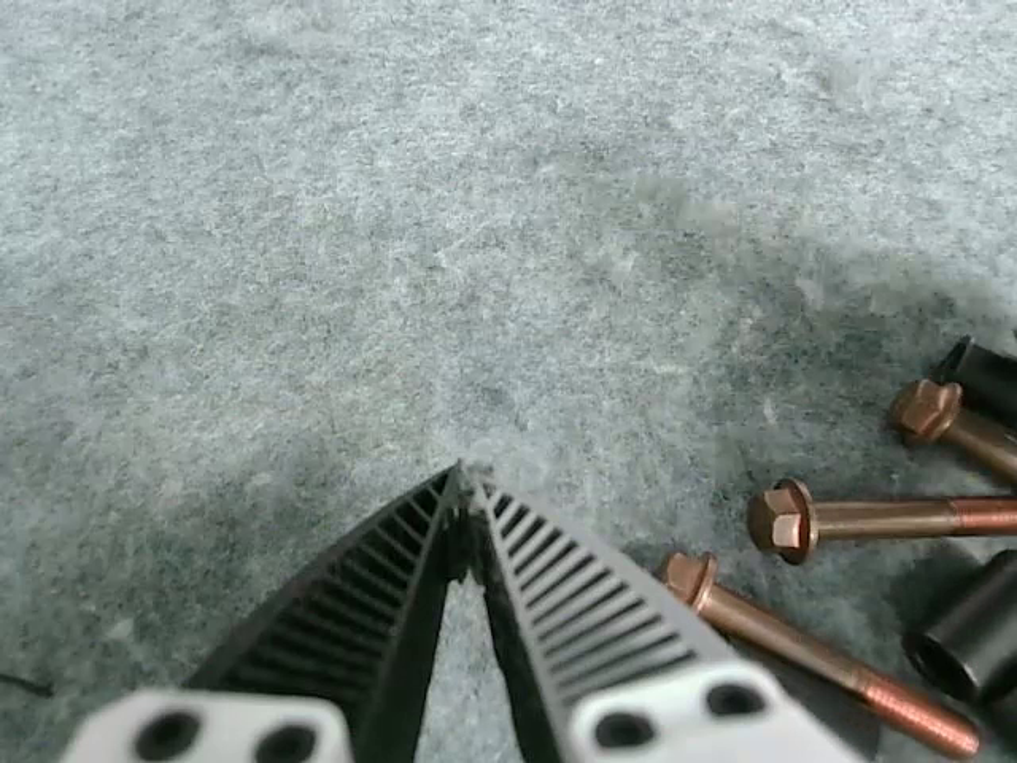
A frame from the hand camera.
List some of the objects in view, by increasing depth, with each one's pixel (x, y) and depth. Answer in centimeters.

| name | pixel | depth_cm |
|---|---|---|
| black cylindrical socket | [1000, 712] | 14.7 |
| black cylindrical socket | [966, 647] | 15.0 |
| copper flange bolt | [692, 580] | 15.7 |
| copper flange bolt | [785, 520] | 16.4 |
| copper flange bolt | [927, 412] | 17.9 |
| black cylindrical socket | [987, 379] | 18.4 |

